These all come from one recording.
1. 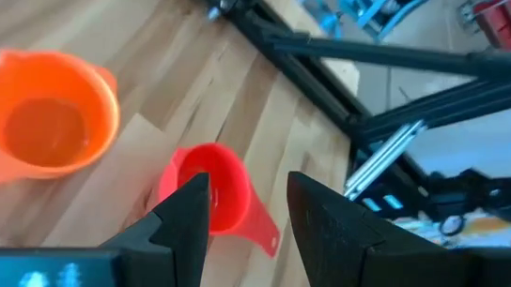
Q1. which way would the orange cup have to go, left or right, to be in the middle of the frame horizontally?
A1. right

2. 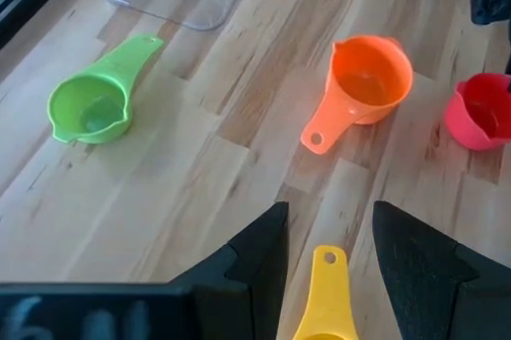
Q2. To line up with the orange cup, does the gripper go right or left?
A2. right

